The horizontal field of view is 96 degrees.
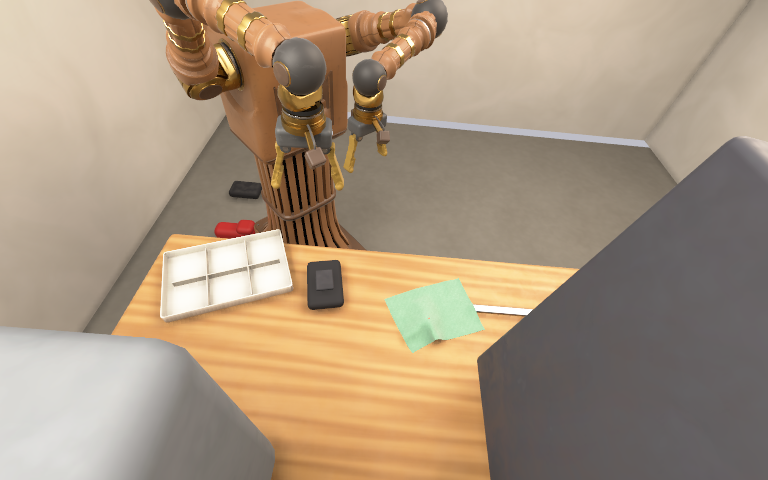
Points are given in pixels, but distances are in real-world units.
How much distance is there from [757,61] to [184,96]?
3437mm

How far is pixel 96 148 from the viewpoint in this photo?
4.886 feet

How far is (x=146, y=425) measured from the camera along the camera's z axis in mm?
252

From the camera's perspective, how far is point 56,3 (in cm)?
125.8

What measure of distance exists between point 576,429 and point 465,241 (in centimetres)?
160.3

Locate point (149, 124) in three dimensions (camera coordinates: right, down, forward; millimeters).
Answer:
(-1232, -607, 1810)

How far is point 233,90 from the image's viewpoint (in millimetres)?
983

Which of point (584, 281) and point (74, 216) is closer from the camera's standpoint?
point (584, 281)

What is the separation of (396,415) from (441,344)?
19.3cm

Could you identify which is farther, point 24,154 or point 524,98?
point 524,98

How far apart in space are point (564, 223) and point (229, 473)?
2.23m

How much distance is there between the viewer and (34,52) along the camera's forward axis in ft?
3.92

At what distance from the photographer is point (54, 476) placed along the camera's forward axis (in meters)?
0.22

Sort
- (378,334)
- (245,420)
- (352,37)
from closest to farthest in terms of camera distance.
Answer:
(245,420)
(378,334)
(352,37)

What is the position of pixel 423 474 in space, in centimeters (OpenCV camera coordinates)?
(7.5, 44.6, 65.5)

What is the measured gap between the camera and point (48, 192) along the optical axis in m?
1.29

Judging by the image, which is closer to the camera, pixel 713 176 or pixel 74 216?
pixel 713 176

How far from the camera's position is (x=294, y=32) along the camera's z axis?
2.913 feet

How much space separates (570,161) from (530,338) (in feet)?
8.09

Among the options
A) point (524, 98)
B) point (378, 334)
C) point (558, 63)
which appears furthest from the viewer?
point (524, 98)

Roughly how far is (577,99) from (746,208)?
9.265 feet

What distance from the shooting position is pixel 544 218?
2180mm

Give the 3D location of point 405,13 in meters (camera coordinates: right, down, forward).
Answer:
(0.055, -0.584, 0.889)
